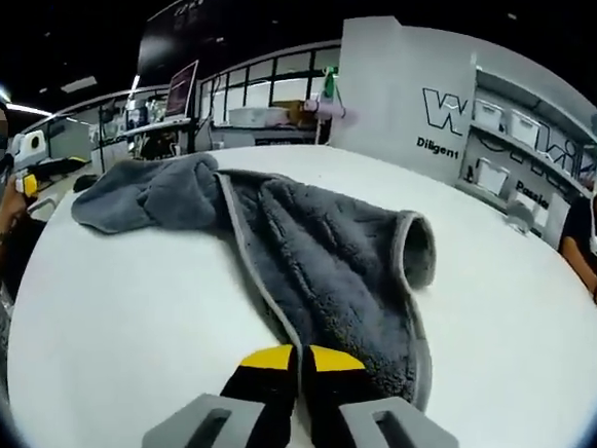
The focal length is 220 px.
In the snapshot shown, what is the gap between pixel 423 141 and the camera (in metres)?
1.98

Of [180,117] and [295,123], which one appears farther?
[295,123]

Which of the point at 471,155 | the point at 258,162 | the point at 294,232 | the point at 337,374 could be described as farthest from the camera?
the point at 471,155

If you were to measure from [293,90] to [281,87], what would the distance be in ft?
1.21

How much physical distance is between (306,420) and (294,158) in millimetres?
645

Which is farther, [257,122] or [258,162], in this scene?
[257,122]

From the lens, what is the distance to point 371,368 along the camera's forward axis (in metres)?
0.09

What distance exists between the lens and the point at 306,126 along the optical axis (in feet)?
8.21

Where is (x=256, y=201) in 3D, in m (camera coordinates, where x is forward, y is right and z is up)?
(0.226, -0.045, 0.024)

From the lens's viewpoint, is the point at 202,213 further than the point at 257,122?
No

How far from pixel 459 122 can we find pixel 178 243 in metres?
2.60

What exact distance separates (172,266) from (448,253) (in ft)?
1.04

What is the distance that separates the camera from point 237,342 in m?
0.11

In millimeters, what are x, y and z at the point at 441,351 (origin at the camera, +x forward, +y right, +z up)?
(109, 102, -89)

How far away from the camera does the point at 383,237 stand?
16.7 centimetres

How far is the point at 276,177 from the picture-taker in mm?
225

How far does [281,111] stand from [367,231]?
259.9 cm

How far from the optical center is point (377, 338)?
10.3cm

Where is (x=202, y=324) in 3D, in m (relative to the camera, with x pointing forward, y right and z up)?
(0.119, -0.063, -0.064)

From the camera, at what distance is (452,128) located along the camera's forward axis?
1724mm

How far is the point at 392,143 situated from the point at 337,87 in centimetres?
94.6

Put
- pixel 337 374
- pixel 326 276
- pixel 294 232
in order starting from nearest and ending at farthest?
1. pixel 337 374
2. pixel 326 276
3. pixel 294 232

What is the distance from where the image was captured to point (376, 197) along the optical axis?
39.4 centimetres
